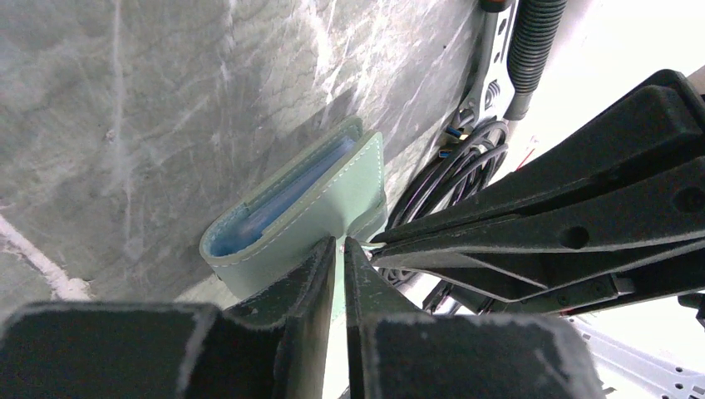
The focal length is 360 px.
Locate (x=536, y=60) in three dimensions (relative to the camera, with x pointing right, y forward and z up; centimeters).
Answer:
(12.4, 23.8, 9.5)

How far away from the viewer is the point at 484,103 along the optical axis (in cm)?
22.6

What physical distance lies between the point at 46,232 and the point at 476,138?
0.708 feet

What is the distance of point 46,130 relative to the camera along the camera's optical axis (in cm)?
6.8

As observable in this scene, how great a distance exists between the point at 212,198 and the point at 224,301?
2.07 inches

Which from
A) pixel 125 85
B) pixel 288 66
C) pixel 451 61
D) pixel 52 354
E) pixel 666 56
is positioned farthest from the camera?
pixel 666 56

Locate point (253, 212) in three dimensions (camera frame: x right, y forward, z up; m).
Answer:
(-0.034, 0.124, -0.004)

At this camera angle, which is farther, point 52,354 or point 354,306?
point 354,306

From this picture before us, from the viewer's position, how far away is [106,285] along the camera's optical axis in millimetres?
96

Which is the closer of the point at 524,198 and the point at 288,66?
the point at 288,66

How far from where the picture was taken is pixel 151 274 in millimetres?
107

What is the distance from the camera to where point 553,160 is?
0.450 ft

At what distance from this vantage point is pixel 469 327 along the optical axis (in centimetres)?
3.3

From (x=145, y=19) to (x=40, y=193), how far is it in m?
0.042

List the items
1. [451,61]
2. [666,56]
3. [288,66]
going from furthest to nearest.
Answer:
[666,56] → [451,61] → [288,66]

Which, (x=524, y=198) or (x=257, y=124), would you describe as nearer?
(x=257, y=124)

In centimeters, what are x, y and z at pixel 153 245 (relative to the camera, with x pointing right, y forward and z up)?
(-5.6, 10.1, -1.2)

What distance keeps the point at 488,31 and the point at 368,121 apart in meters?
0.092

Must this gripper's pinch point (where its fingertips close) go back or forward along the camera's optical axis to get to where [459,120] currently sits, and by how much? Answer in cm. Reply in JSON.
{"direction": "forward", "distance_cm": 8.4}

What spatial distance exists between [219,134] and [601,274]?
5.85 inches

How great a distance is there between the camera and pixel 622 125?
124 millimetres

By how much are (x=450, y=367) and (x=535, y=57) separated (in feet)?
0.848

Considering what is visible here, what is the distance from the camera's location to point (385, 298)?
0.084 metres

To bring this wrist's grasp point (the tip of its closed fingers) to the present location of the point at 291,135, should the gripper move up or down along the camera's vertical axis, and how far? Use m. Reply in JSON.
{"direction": "up", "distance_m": 0.040}

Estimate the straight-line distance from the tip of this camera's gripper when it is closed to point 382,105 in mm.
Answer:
64

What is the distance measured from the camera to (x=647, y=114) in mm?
119

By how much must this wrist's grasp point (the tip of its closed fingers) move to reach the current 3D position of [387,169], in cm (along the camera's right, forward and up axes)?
(2.6, 5.0, 3.5)
